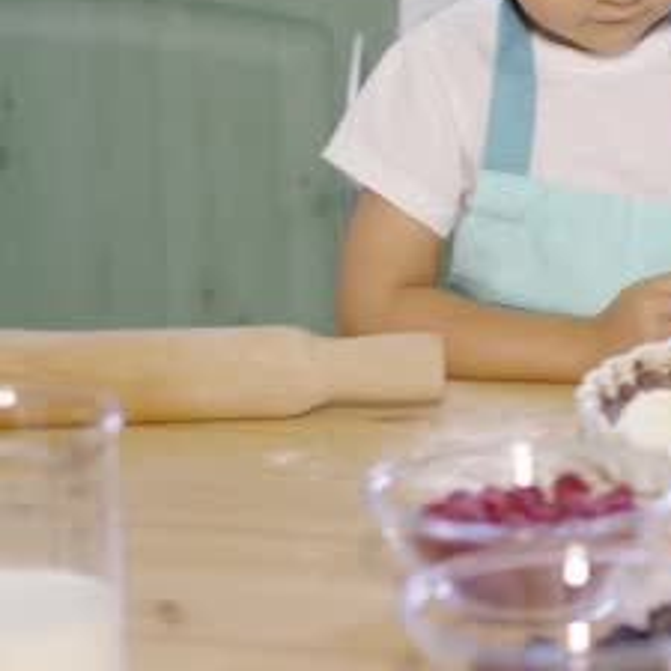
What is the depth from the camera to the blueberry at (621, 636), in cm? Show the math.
Opposite edges: (597, 641), (652, 634)
Physical size across the line of sight ≈ 2.1 cm
Size in the image = sqrt((652 - 597)^2 + (641 - 634)^2) = 55 px
Focal length ≈ 4340 px
Distance = focal length * physical size / size in the image = 4340 * 2.1 / 55 = 165.7 cm
